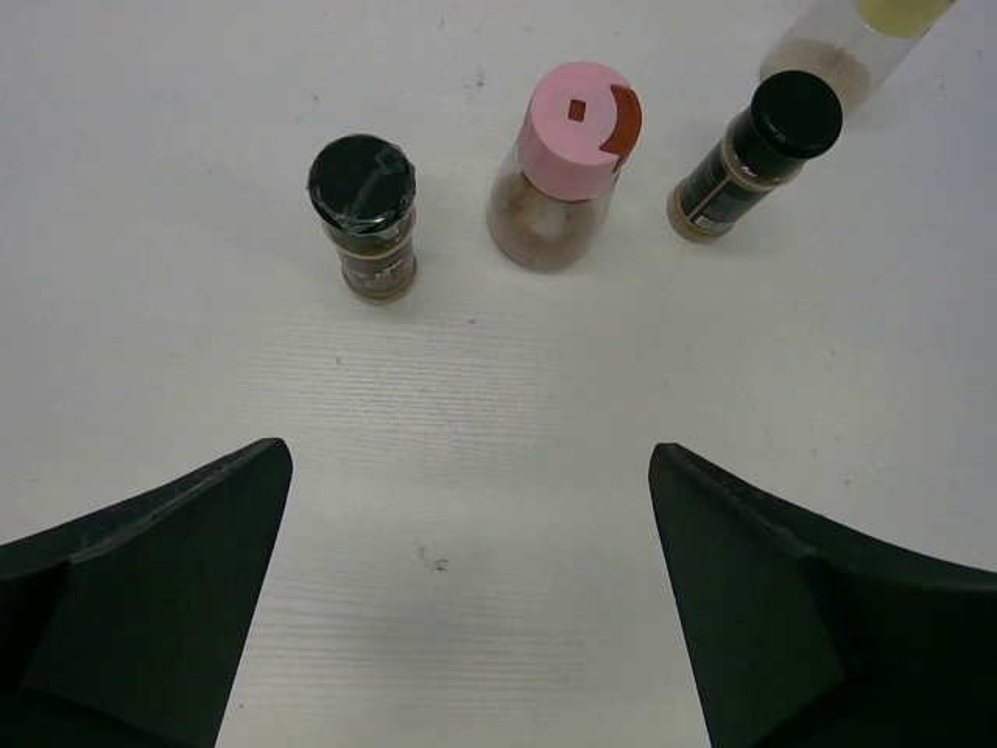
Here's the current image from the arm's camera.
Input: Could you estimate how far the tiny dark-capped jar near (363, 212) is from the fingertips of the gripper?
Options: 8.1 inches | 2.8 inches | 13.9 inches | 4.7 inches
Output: 4.7 inches
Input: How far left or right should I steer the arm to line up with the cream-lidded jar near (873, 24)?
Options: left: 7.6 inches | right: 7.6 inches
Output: right: 7.6 inches
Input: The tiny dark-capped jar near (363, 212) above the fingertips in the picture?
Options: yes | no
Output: yes
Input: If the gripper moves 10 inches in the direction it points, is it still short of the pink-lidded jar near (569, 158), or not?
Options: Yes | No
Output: No
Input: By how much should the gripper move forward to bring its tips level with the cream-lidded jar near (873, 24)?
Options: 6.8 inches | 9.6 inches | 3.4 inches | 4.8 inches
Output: 9.6 inches
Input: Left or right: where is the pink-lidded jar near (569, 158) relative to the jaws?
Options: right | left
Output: right
